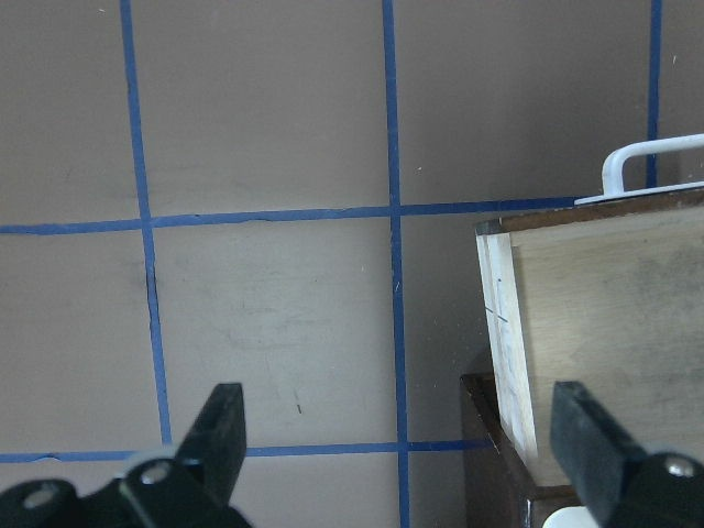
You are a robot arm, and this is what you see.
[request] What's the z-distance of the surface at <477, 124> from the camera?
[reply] 0.471 meters or so.
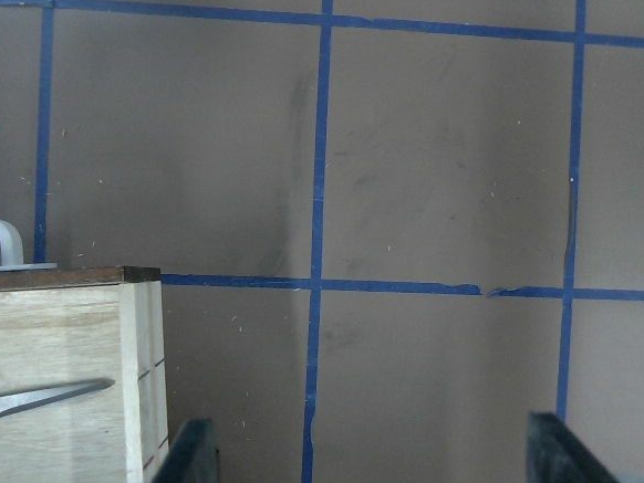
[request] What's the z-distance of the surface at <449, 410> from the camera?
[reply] 0.477 meters or so.
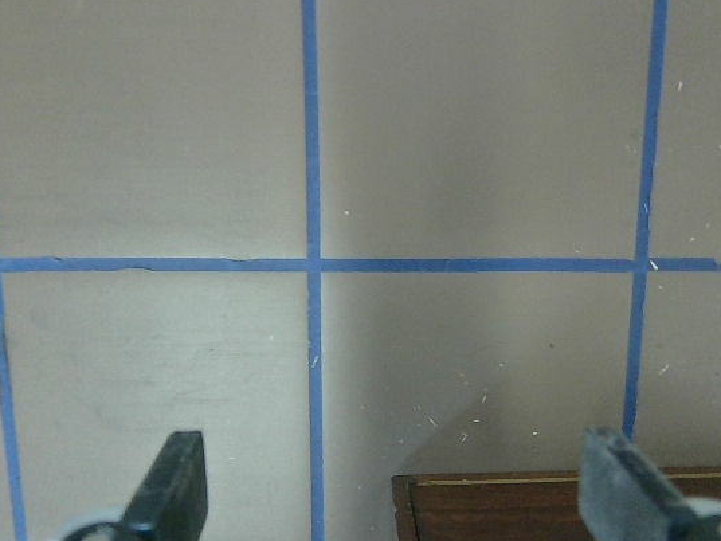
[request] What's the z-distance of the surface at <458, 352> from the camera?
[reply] 0.468 meters or so.
